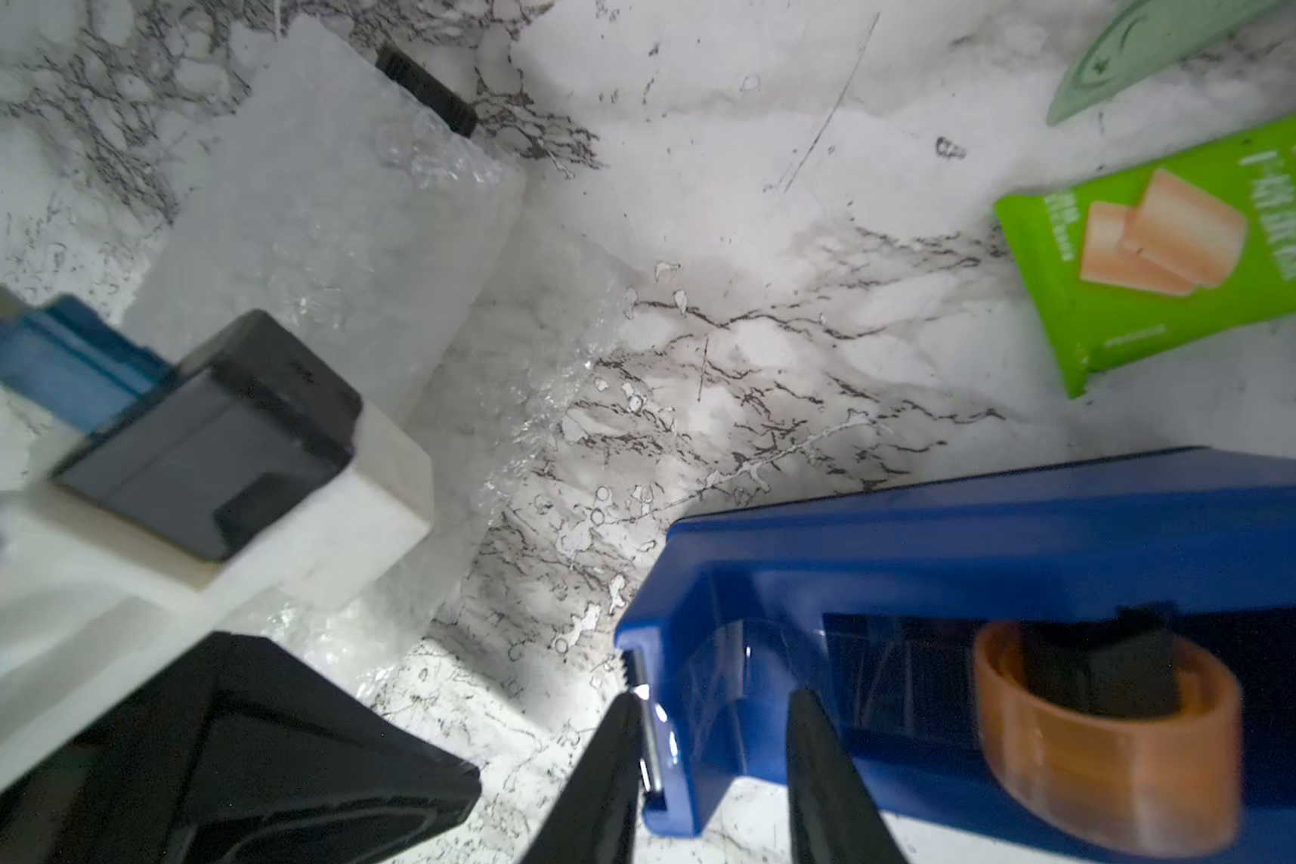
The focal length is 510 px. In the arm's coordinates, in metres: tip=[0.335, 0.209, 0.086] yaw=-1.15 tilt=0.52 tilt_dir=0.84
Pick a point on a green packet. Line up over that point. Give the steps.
Green packet: at (1277, 221)
Spot straight below the gripper: (728, 686)
Offset right in the image ~ 0.124 m
Offset up in the image ~ 0.100 m
Image right, in the arm's axes = (cos(yaw), sin(yaw)) = (cos(-1.15), sin(-1.15)) = (0.408, -0.913)
Image up, in the arm's axes = (-sin(yaw), cos(yaw)) = (0.913, 0.408)
Move = offset right * image right + offset up * image up = 0.124 * (0.408, -0.913) + 0.100 * (0.913, 0.408) = (0.142, -0.072) m
Target = tip + move = (0.335, 0.209) + (0.142, -0.072) = (0.477, 0.137) m
Distance to move = sqrt(0.142**2 + (-0.072)**2) = 0.159 m
Lined up already (within 0.02 m)? 0.159 >= 0.02, so no
